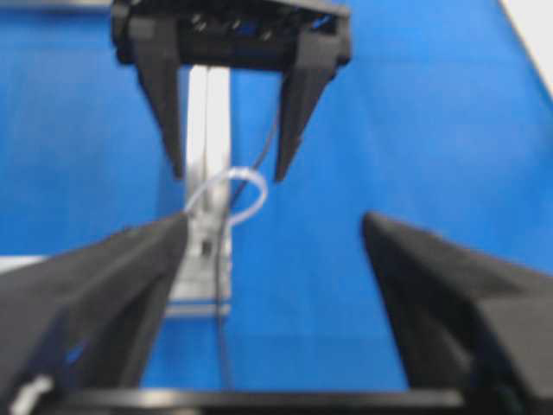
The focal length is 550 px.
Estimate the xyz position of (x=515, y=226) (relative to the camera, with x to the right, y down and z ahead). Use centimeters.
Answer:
(19.1, 1.8, 42.1)

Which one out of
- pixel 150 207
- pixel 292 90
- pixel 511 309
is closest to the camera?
pixel 511 309

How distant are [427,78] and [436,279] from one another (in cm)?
46.2

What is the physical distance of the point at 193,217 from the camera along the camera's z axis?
358 millimetres

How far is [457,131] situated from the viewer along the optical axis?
0.481m

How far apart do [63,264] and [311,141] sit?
37.3 cm

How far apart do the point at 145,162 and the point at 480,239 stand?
0.259 m

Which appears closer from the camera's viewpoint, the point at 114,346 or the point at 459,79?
the point at 114,346

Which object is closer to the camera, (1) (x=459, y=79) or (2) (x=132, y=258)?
(2) (x=132, y=258)

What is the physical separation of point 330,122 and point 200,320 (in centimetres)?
21.6

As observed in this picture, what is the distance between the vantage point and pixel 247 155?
437 mm

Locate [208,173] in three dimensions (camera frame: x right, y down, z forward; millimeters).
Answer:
(-42, -22, 393)

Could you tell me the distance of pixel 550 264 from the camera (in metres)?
0.402

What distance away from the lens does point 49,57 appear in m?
0.474

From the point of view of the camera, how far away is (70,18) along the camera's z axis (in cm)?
51.1

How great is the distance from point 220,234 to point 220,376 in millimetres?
86

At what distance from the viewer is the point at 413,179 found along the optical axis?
1.455 feet

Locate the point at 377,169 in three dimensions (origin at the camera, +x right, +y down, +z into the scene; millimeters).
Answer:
(90, -28, 448)

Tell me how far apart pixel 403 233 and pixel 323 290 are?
9.86 inches

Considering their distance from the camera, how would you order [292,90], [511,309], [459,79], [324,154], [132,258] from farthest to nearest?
[459,79], [324,154], [292,90], [132,258], [511,309]

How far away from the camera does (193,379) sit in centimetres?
32.3

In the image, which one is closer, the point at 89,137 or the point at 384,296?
the point at 384,296

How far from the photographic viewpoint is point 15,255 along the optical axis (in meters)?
0.358
